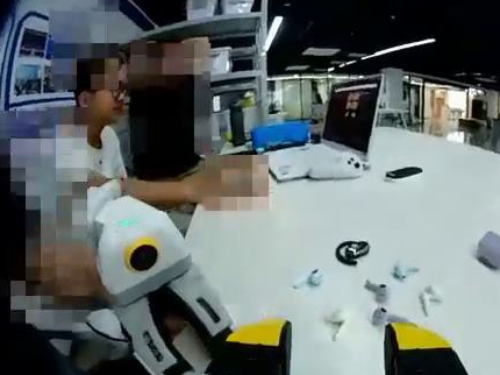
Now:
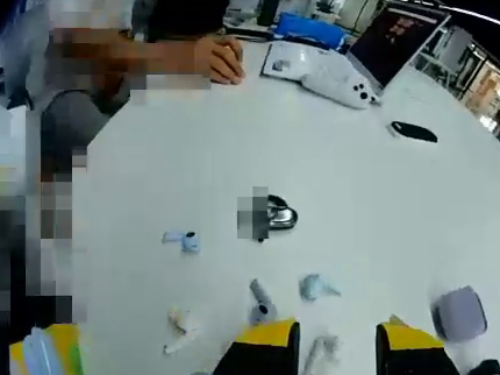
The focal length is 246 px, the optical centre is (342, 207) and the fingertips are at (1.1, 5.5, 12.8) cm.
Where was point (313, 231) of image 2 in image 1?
[381, 248]
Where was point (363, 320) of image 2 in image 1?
[441, 277]
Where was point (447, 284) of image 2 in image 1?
[478, 242]
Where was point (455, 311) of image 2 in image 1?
[491, 249]
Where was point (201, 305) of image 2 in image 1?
[342, 306]
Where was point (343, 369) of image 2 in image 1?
[444, 305]
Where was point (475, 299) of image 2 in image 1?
[499, 237]
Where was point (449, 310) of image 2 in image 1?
[487, 250]
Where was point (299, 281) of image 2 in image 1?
[390, 272]
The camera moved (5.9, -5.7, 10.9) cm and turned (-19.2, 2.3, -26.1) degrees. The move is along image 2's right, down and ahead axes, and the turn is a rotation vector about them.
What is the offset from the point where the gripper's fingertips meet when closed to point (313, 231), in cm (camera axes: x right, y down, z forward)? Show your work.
Match in image 1: (381, 248)
Lens distortion: small
Corrected for the turn = (381, 248) rotated by (19.2, -2.3, 26.1) degrees = (368, 178)
Disparity in x = 368 − 313 = 55 px
Pixels from centre = 368 − 342 = 26 px
Depth = (focal length × move right − pixels from centre × move ahead) ÷ disparity = (246 × 5.9 − 26 × 10.9) ÷ 55 = (1451.4 − 283.4) ÷ 55 = 1168 ÷ 55 = 21.2 cm
Right of the camera = (x − centre x) × depth ÷ focal length = (313 − 342) × 21.2 ÷ 246 = -2.5 cm
Down from the camera = (y − centre y) × depth ÷ focal length = (231 − 207) × 21.2 ÷ 246 = 2.1 cm
Offset = (right, down, depth) − fingertips = (-2.5, 2.1, 21.2) − (1.1, 5.5, 12.8) = (-3.6, -3.4, 8.4) cm
If I closed now, would that point be between the fingertips? no
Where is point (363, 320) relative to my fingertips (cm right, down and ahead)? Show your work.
Match in image 1: (441, 277)
Lens distortion: significant, but it mostly cancels in the depth
Corrected for the turn = (441, 277) rotated by (19.2, -2.3, 26.1) degrees = (404, 226)
Disparity in y = 226 − 320 = -94 px
Pixels from centre = 226 − 207 = 19 px
Depth = (focal length × move down − pixels from centre × move ahead) ÷ disparity = (246 × (-5.7) − 19 × 10.9) ÷ (-94) = (-1402.2 − 207.1) ÷ (-94) = -1609.3 ÷ (-94) = 17.1 cm
Right of the camera ≈ 1.6 cm
Down from the camera ≈ 8.5 cm
Offset = (right, down, depth) − fingertips = (1.6, 8.5, 17.1) − (1.1, 5.5, 12.8) = (0.5, 3.0, 4.3) cm
If I closed now, would that point be between the fingertips? no
